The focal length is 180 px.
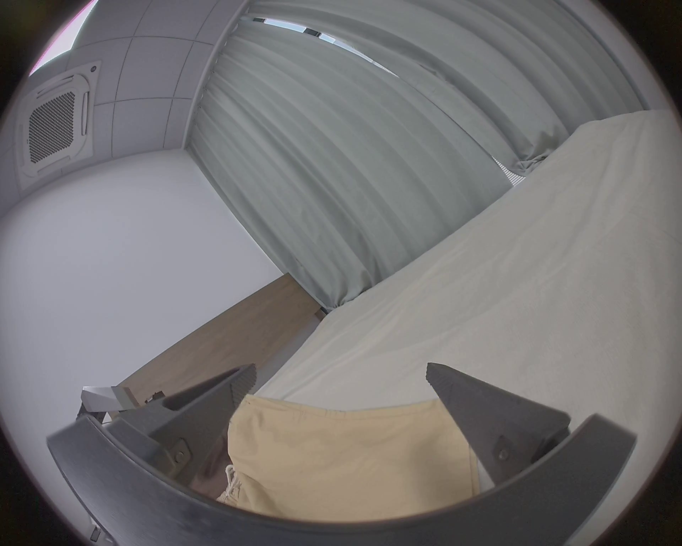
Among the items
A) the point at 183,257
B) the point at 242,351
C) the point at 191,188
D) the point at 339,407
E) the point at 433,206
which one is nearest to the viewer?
the point at 339,407

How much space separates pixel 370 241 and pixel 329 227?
269 millimetres

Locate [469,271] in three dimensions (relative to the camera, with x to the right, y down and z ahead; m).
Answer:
(0.314, -0.005, 0.393)

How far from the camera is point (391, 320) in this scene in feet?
1.66

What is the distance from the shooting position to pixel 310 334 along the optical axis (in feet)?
4.21

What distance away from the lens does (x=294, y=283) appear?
4.702ft

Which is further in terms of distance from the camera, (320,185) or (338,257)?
(338,257)

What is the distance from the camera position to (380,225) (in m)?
0.99

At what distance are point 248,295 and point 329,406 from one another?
42.81 inches

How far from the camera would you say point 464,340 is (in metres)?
0.24

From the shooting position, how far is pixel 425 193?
0.81 meters

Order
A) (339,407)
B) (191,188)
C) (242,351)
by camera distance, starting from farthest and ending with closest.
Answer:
1. (191,188)
2. (242,351)
3. (339,407)

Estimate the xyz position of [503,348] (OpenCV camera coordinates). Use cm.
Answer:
(20.1, 9.2, 17.2)

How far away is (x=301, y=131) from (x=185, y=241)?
112.2 cm

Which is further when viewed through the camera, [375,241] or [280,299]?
[280,299]

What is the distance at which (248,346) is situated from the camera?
38.52 inches

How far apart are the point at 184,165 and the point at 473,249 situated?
8.283 ft

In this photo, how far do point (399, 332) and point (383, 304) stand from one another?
0.949 ft

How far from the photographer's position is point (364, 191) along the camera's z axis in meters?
0.95

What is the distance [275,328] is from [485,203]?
4.525 ft

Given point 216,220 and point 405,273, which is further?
point 216,220

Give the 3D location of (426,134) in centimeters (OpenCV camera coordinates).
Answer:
(39.4, -64.2, 67.9)

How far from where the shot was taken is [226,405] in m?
0.06
